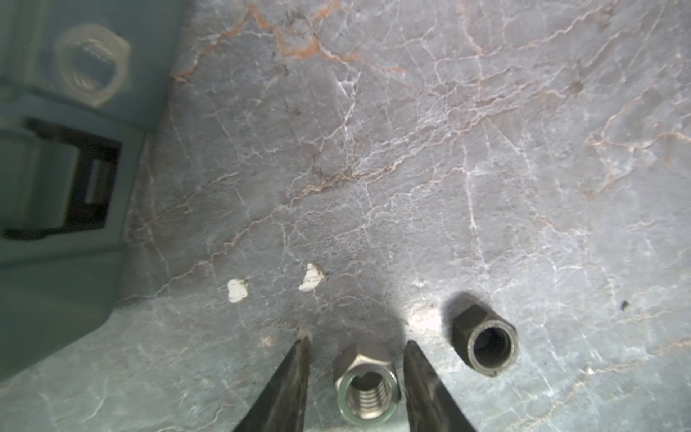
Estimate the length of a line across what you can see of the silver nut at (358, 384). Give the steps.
Real size ≈ 2.3 cm
Opposite edges: (336, 389), (397, 378)
Apparent size = √((397 - 336)² + (389 - 378)²) = 62 px
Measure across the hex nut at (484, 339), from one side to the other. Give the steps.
Real size ≈ 2.1 cm
Opposite edges: (467, 364), (501, 317)
Apparent size = √((501 - 467)² + (364 - 317)²) = 58 px
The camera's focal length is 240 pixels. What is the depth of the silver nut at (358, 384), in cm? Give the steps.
Depth = focal length · real size / apparent size = 240 · 2.3 / 62 = 8.9 cm
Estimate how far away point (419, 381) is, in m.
0.072
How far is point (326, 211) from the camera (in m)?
0.097
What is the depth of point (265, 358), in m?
0.098
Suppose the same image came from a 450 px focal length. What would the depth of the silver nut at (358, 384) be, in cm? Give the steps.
Depth = focal length · real size / apparent size = 450 · 2.3 / 62 = 16.7 cm
